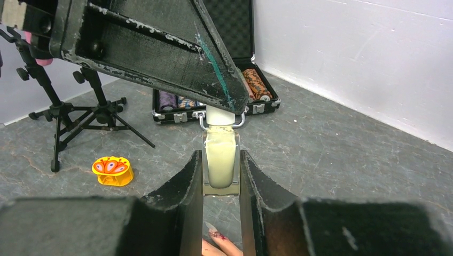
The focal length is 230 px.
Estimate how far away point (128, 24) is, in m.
0.098
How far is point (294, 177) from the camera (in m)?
0.435
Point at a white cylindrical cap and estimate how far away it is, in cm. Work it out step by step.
Pixel: (219, 117)
Opposite edges: (206, 114), (234, 117)
Apparent span = √((234 - 206)² + (117 - 114)²) = 28 px
Real span ≈ 1.6 cm
Depth = focal length · real span / apparent span = 230 · 1.6 / 28 = 13.1 cm
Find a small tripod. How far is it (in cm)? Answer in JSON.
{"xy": [104, 112], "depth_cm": 45.0}
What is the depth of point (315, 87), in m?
0.665
